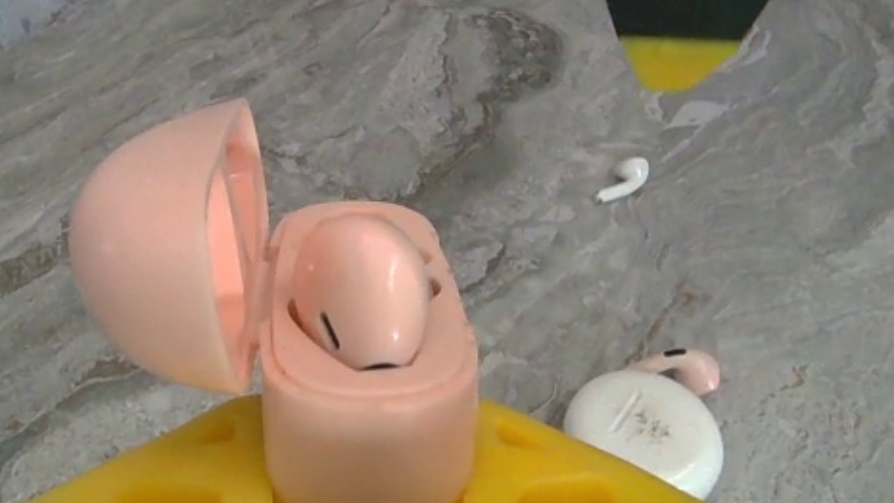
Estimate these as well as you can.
true width of the lid:
0.018 m
camera-to-lid distance:
0.066 m
the lid end-to-end length:
0.027 m
depth to the pink charging case:
0.061 m
